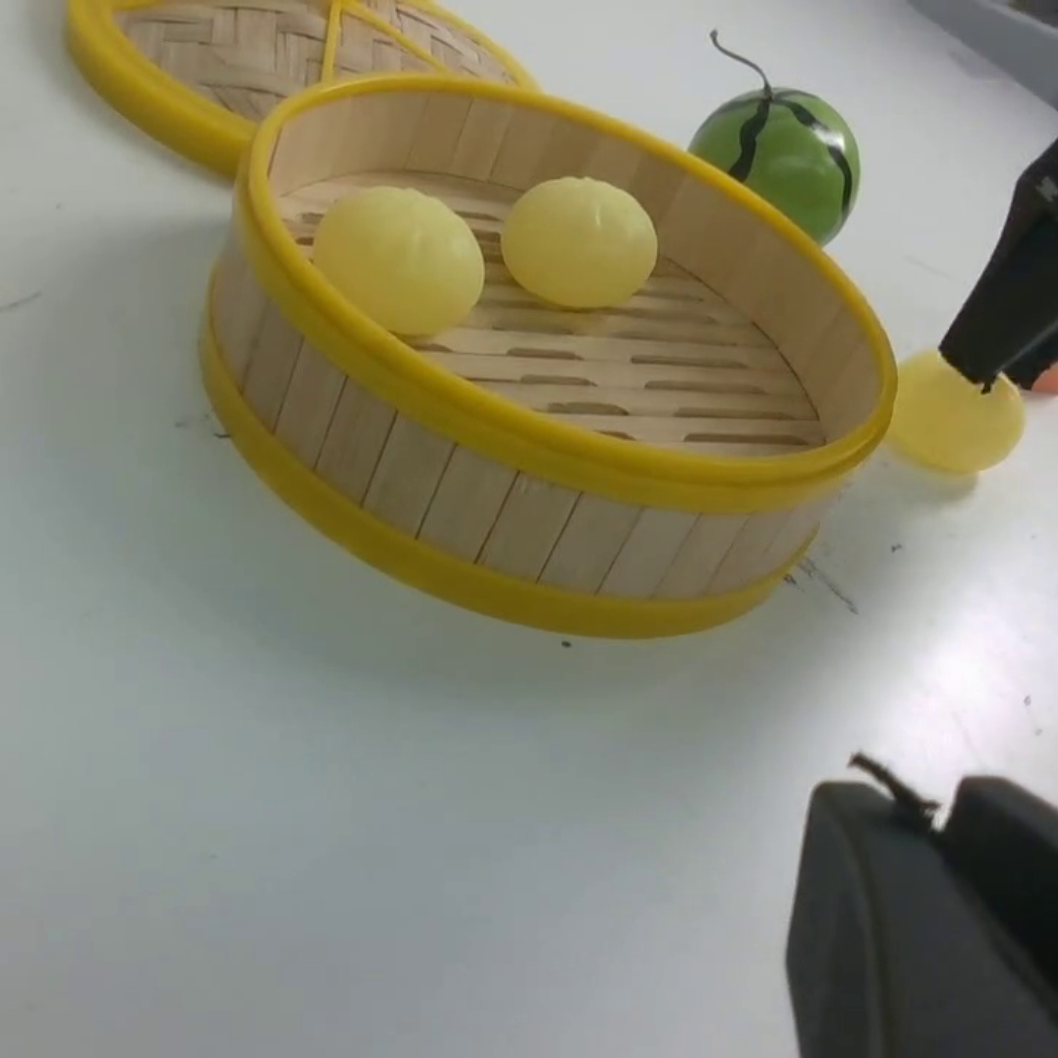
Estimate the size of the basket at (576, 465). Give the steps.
Actual size ≈ 19.5 cm
Edges: (231, 221), (832, 501)
Size in the image = √((832 − 231)² + (501 − 221)²) = 663 px
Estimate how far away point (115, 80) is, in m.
0.524
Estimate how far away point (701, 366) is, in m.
0.458
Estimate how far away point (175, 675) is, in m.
0.333
